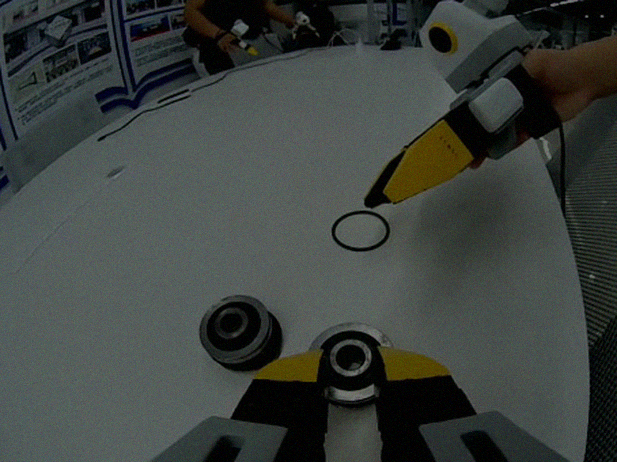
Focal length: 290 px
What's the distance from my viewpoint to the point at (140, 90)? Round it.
I'd say 178 cm.
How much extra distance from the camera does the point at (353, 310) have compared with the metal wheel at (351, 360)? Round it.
That's about 3 cm.
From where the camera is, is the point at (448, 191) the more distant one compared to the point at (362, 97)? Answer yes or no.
No.
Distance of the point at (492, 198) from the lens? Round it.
Around 22 cm.
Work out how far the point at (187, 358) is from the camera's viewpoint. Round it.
That's 15 cm.
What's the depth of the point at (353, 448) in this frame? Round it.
The point at (353, 448) sits about 10 cm away.
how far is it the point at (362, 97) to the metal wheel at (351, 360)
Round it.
47 cm
